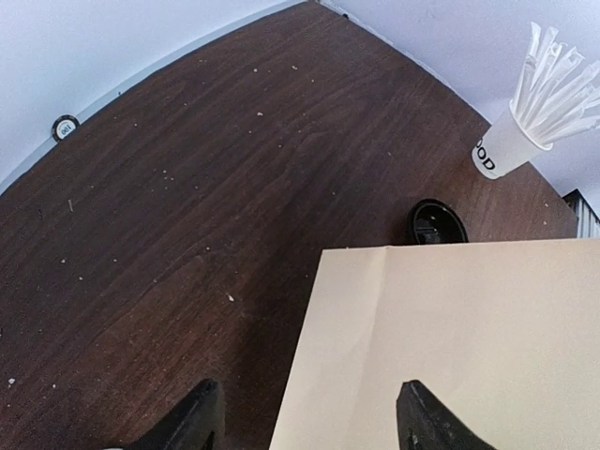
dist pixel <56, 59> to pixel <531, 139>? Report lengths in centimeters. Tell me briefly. Taking depth into account, pixel <56, 59> and pixel <531, 139> are 58.8 centimeters apart.
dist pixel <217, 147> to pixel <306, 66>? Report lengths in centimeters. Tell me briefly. Taking depth into account, pixel <217, 147> and pixel <306, 66> are 20.2 centimeters apart.
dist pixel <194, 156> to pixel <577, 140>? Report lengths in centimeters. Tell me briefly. Taking depth into account, pixel <194, 156> and pixel <577, 140> are 66.9 centimeters apart.
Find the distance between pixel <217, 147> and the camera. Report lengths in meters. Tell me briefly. Pixel <217, 147> is at a depth of 0.336 meters.
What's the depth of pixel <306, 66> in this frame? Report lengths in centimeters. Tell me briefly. Pixel <306, 66> has a depth from the camera of 42.4 centimeters.
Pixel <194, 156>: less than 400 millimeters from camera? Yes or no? Yes.
